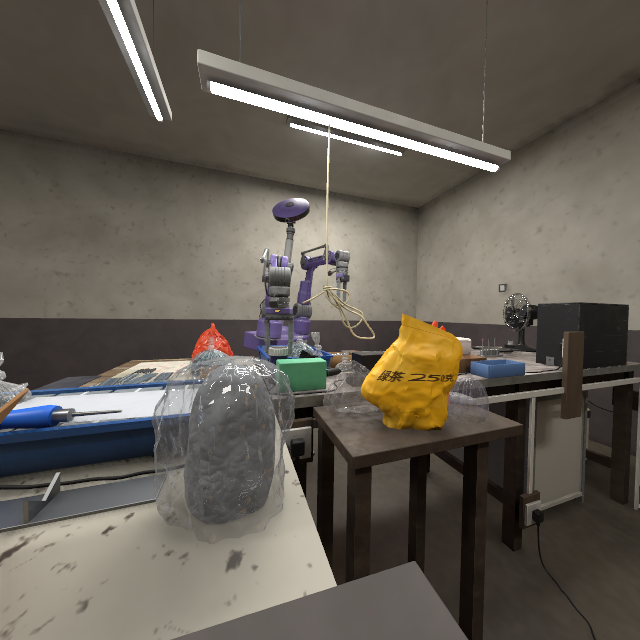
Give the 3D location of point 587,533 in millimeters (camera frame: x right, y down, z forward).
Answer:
(1218, 972, 1103)

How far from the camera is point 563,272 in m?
2.126

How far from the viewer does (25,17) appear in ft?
4.682

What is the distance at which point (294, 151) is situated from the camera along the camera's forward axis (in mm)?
2566

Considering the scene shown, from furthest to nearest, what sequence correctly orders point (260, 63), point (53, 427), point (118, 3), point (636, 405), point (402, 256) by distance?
point (402, 256)
point (260, 63)
point (636, 405)
point (118, 3)
point (53, 427)

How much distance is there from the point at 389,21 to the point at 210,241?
95.14 inches

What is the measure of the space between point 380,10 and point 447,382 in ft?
6.761

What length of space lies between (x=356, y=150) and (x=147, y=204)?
7.741 feet

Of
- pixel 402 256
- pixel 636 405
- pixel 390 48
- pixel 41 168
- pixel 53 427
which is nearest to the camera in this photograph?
pixel 53 427

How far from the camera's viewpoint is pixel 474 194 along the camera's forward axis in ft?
9.636

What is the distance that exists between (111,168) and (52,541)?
11.710 feet

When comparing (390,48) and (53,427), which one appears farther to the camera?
(390,48)

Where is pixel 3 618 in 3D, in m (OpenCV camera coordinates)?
(-0.233, 0.220, 0.178)

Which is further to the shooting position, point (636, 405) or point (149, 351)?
point (149, 351)

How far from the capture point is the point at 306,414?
0.707 meters

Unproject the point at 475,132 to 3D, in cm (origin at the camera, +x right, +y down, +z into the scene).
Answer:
(145.2, -175.1, 226.3)

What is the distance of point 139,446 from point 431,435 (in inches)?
21.33

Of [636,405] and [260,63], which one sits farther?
[260,63]

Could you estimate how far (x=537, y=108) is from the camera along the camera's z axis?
6.541 ft

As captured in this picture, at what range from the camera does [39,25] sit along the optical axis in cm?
146.6

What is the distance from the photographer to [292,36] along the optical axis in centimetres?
150.4

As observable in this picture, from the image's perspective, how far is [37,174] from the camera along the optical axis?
240.0cm

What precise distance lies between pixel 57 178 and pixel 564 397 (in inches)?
170.30
